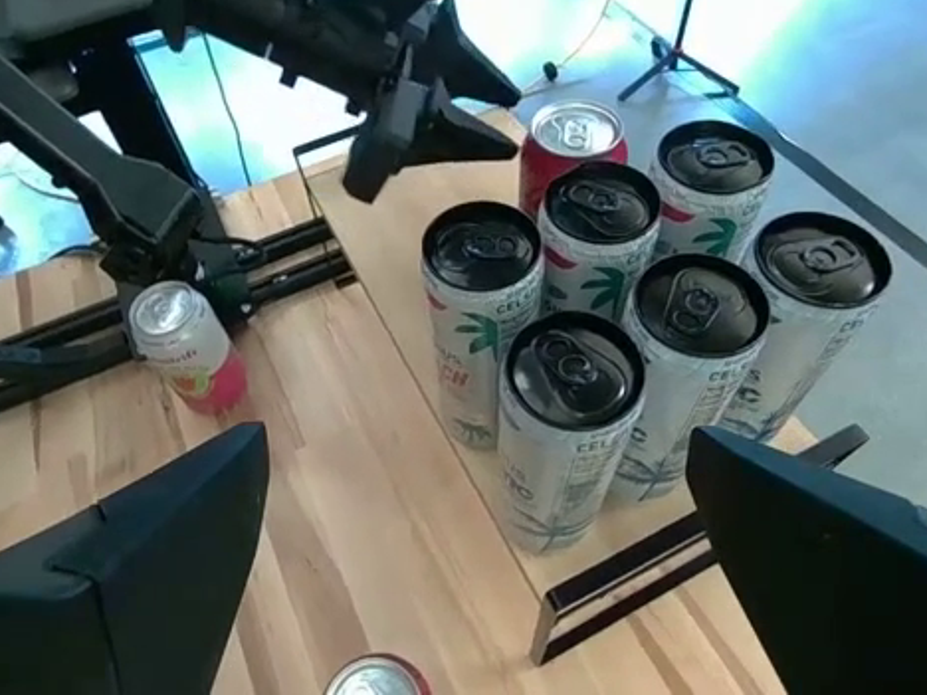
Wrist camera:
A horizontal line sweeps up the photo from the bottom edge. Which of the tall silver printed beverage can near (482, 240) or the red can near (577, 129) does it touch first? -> the tall silver printed beverage can
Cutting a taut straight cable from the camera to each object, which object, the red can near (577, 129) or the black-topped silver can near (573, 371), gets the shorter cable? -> the black-topped silver can
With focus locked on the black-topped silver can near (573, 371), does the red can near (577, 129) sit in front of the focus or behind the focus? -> behind the focus
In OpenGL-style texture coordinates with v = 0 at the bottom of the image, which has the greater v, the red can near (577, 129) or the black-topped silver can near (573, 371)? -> the red can
